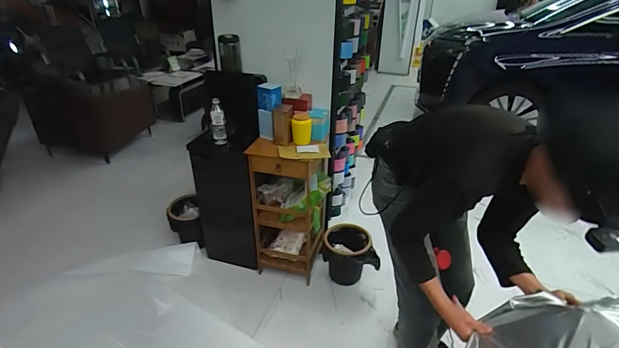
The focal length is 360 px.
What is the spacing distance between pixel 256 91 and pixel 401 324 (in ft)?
4.002

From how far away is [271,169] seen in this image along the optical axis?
5.639 ft

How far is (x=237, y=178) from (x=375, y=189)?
905 millimetres

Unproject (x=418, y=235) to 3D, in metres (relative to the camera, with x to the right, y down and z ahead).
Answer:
(0.322, 0.183, 1.072)

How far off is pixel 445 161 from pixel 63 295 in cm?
193.3

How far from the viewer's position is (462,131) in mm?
1051

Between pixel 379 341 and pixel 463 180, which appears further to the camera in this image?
pixel 379 341

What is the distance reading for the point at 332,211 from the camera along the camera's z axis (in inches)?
86.23

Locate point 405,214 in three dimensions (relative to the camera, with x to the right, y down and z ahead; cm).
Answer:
(28.1, 11.7, 106.1)

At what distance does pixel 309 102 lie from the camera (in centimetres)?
178.8

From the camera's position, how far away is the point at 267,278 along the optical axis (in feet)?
6.645

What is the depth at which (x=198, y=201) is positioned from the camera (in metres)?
2.204

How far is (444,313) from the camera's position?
103.4 centimetres

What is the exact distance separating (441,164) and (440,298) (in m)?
0.389

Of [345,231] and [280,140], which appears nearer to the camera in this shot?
[280,140]

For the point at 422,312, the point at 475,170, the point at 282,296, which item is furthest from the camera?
the point at 282,296

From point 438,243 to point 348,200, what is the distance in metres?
1.298

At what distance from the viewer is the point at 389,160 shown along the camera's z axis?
1277mm

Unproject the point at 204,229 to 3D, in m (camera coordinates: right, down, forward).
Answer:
(-0.623, 0.330, 2.152)

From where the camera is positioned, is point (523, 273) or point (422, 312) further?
point (422, 312)

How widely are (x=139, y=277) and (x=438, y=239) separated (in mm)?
1535

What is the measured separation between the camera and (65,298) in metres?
1.833

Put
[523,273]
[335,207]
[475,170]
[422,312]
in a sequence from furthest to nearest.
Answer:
[335,207] > [422,312] > [523,273] > [475,170]
